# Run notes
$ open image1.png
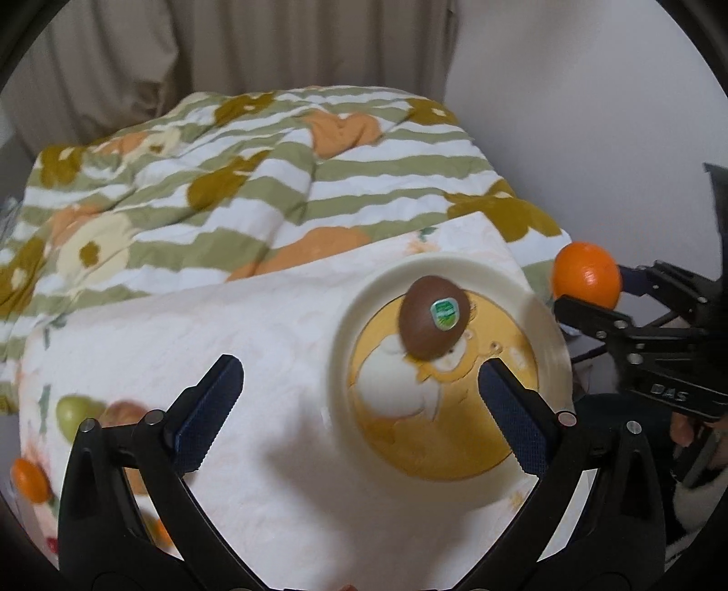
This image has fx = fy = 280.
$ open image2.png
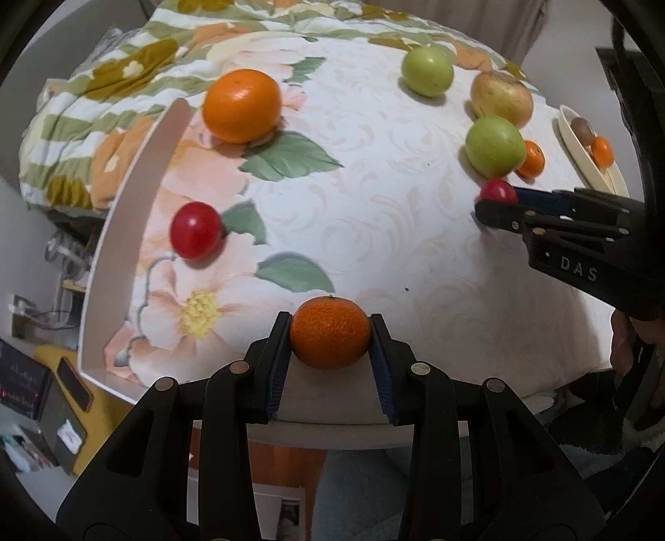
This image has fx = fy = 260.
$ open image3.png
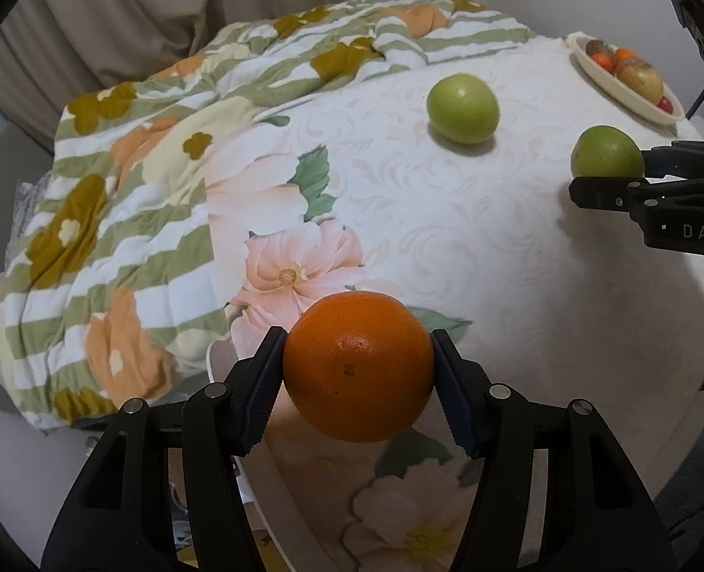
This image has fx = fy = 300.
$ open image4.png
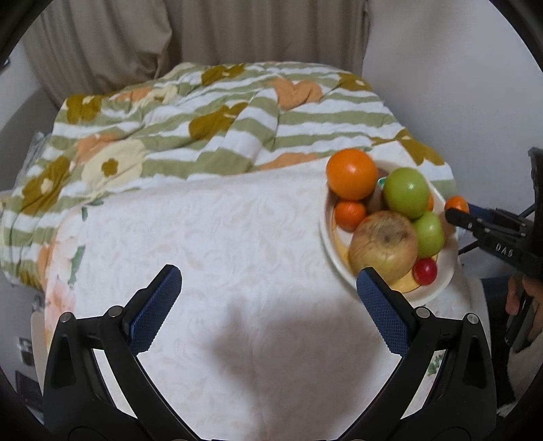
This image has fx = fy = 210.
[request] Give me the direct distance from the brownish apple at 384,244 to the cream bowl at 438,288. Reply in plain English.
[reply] Around 4 inches, point to point.
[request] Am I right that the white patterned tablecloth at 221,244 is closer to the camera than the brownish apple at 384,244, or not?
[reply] no
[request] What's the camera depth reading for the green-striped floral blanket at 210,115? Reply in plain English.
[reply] About 24 inches.
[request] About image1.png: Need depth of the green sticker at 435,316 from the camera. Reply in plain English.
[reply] Roughly 7 inches.
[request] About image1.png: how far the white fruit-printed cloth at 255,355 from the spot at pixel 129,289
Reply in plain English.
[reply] It comes to 16 inches.
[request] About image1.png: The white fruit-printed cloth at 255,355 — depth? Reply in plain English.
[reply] Approximately 8 inches.
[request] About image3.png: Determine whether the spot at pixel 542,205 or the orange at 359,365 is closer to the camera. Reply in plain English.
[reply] Going with the orange at 359,365.
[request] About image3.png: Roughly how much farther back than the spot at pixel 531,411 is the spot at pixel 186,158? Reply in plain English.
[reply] Close to 17 inches.
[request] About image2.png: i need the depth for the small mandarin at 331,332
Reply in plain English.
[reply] About 4 inches.
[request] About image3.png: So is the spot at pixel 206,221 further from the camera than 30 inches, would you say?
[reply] no
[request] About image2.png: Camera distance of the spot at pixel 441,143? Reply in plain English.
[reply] About 7 inches from the camera.
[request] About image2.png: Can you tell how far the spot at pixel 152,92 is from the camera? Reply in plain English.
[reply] About 18 inches.
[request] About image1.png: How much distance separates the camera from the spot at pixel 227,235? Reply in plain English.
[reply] It's 16 inches away.
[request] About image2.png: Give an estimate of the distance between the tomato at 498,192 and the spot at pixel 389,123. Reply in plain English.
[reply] About 4 inches apart.
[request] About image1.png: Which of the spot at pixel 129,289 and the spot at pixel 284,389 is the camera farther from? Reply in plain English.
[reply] The spot at pixel 129,289, by depth.
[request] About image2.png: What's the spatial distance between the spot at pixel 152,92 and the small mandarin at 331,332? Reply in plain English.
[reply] About 29 inches, straight-line.
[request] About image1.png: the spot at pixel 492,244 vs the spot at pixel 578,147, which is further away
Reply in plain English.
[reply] It would be the spot at pixel 578,147.
